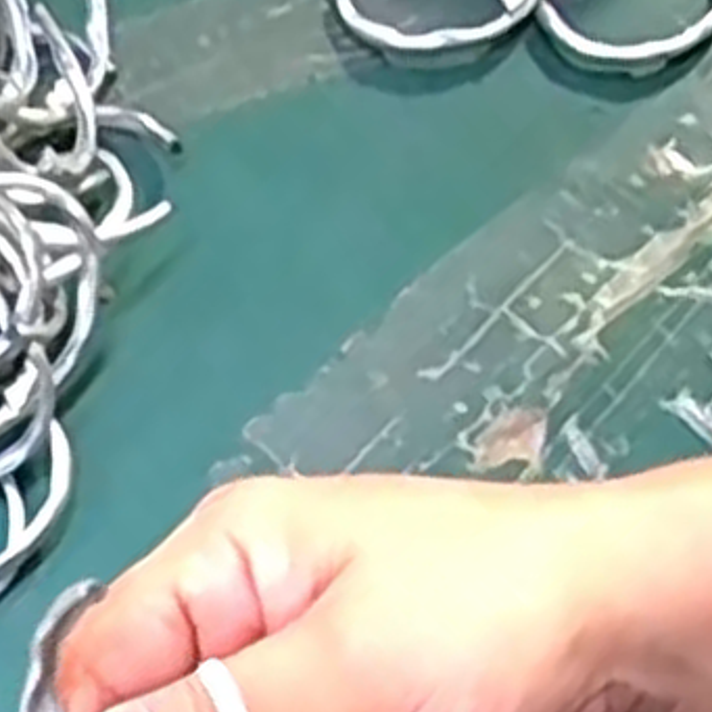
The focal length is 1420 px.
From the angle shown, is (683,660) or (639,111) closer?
(683,660)

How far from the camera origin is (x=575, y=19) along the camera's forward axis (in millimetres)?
430

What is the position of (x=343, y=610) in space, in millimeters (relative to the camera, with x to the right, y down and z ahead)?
(-2, 43, 235)

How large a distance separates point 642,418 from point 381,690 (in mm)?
161

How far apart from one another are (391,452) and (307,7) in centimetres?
14.5

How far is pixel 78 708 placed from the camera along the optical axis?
0.243 meters

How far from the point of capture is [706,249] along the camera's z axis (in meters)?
0.398

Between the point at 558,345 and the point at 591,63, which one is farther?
the point at 591,63

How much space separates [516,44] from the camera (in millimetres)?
427

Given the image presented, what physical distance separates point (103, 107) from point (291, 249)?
0.228ft

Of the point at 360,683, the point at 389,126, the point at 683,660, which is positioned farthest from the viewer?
the point at 389,126

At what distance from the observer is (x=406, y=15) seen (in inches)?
16.80

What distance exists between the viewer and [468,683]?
0.237 meters

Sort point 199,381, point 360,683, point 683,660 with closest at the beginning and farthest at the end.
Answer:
point 360,683
point 683,660
point 199,381

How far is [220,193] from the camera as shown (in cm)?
39.8

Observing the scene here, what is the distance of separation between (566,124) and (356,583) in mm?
213

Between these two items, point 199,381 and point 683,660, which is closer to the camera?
point 683,660

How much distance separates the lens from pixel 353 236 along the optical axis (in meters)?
0.397

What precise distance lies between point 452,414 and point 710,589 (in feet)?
0.394

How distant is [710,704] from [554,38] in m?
0.219

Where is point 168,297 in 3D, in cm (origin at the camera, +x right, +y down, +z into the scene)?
(-5.1, -1.6, 38.4)

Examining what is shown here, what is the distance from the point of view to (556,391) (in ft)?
1.229

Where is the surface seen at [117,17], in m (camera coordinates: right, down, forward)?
(-0.070, -0.099, 0.425)
